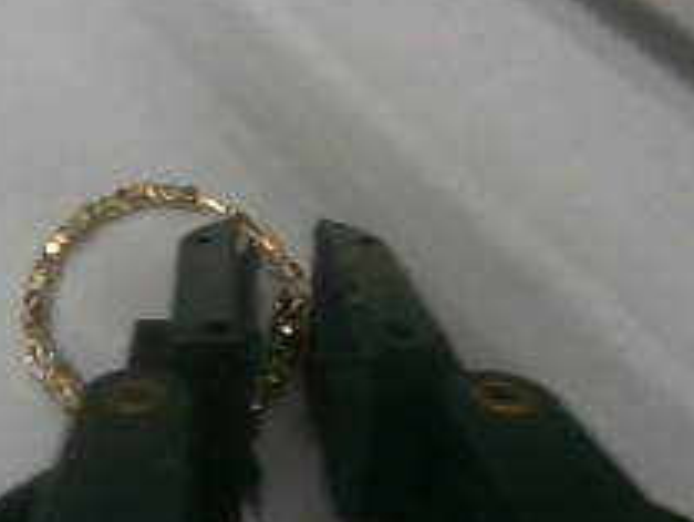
how far away is the spot at (413, 237) from the camera in this shot
=> ~12.4cm.
How far does the camera sit from the spot at (41, 247)?
=> ~11.3cm.
Let me know the depth of the spot at (576, 334).
=> ~12.2cm.
